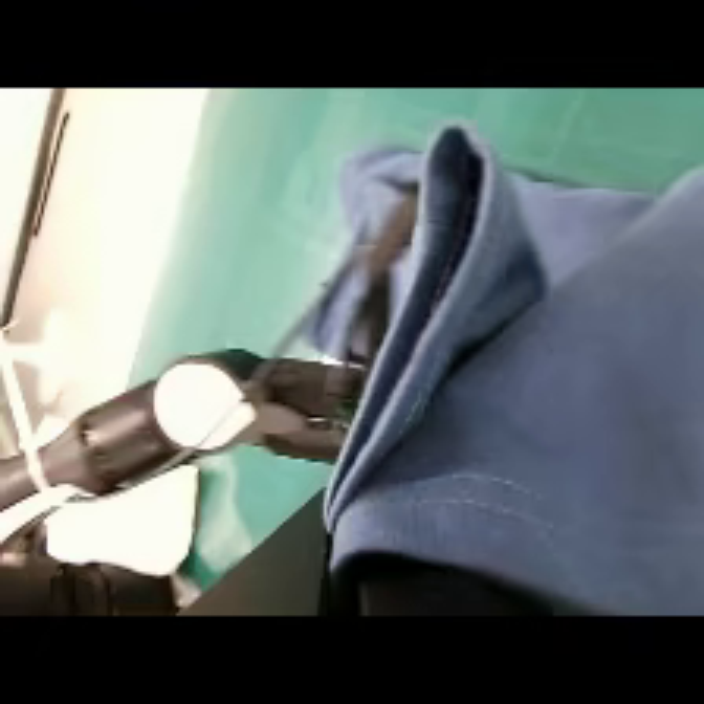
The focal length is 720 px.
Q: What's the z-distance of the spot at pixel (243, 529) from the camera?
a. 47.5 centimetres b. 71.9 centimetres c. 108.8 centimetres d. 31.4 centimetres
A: b.
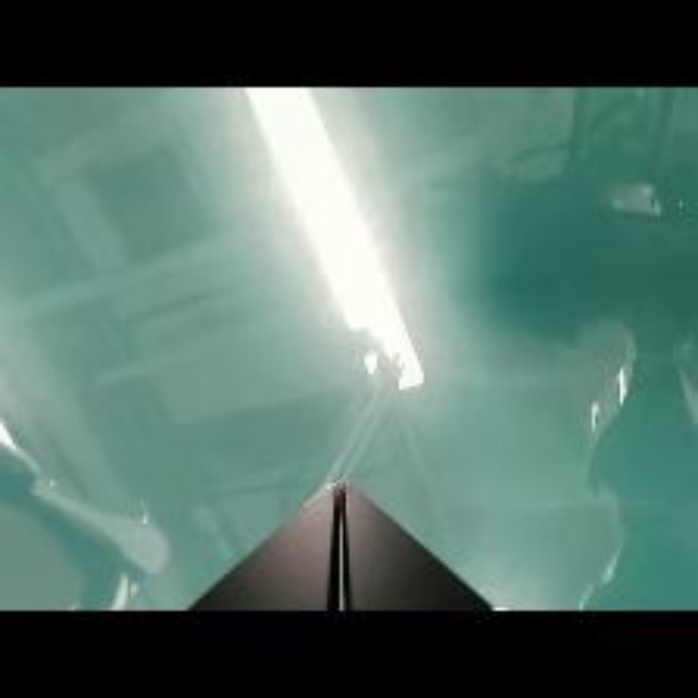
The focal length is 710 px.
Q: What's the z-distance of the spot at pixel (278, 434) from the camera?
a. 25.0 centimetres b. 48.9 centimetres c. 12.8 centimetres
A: a.
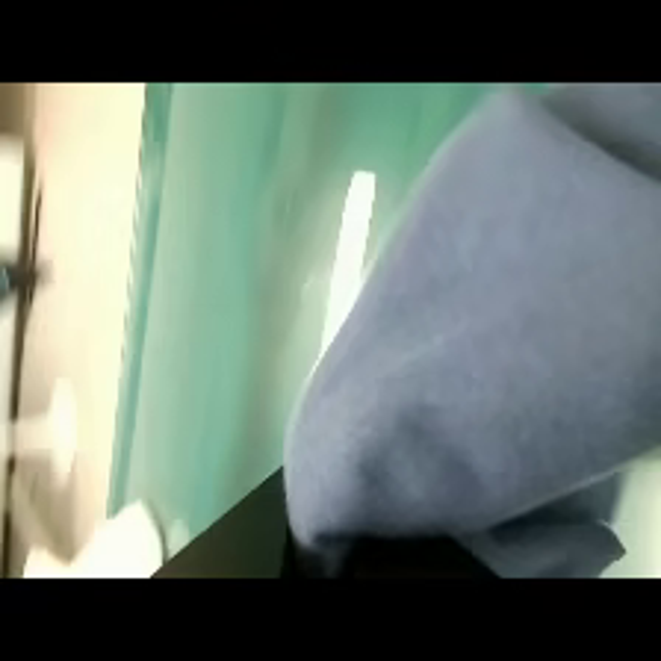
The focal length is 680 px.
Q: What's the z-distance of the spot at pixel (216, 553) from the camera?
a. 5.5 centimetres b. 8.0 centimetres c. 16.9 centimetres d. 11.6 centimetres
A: d.
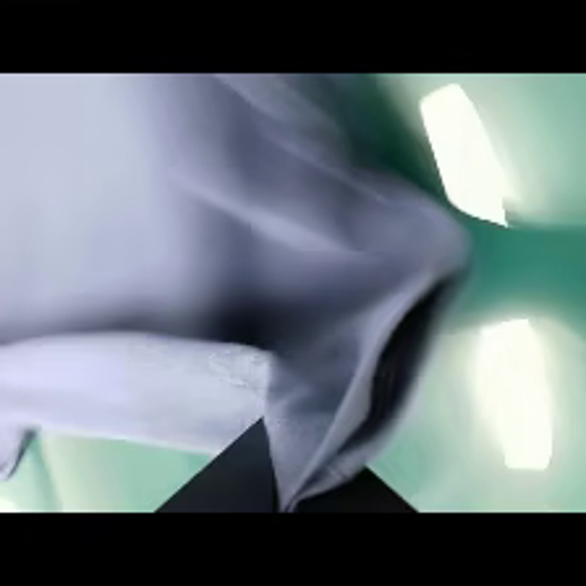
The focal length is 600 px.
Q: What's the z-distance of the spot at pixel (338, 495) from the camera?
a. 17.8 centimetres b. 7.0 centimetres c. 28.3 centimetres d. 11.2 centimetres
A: d.
